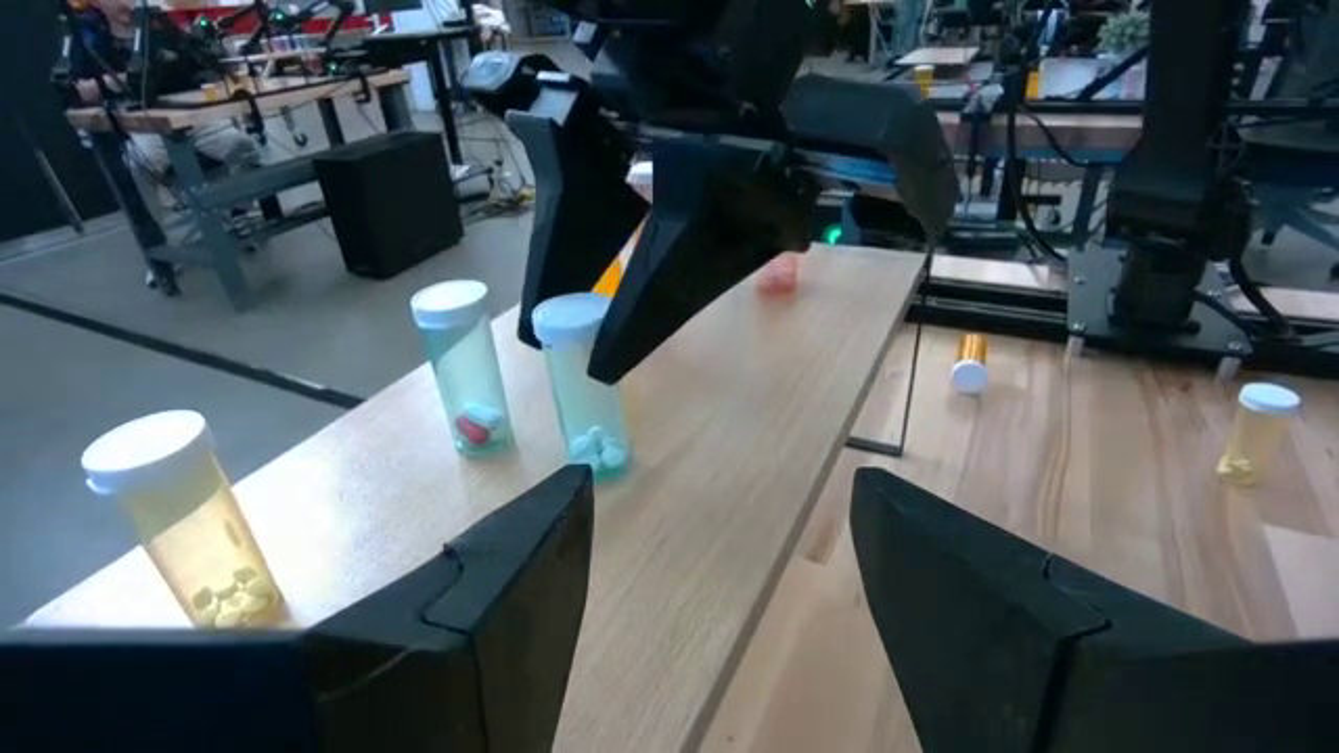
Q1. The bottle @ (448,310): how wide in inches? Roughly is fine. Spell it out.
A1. One inch.

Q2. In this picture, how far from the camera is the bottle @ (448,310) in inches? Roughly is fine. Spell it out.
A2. Nine inches.

